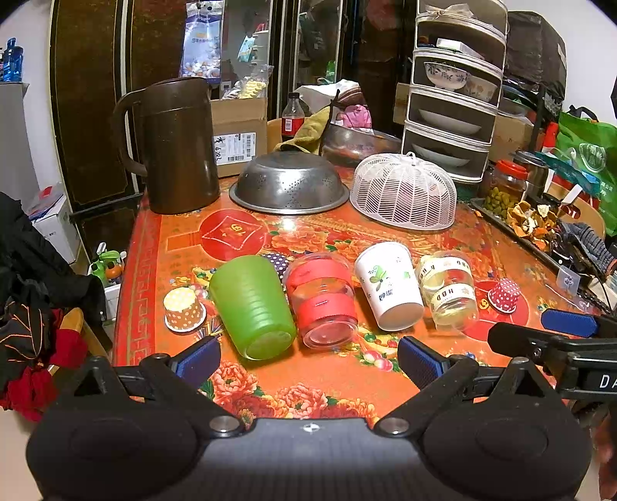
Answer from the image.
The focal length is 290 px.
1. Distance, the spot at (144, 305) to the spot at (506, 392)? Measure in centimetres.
Estimated: 36.3 cm.
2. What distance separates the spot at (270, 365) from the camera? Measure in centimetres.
Roughly 26.7 cm from the viewpoint.
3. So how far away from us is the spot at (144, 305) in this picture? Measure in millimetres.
Maybe 315 mm.
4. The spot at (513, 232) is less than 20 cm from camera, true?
Nope.
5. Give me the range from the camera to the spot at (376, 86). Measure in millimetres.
Around 1193 mm.
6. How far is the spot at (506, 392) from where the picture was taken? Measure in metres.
About 0.065 m.
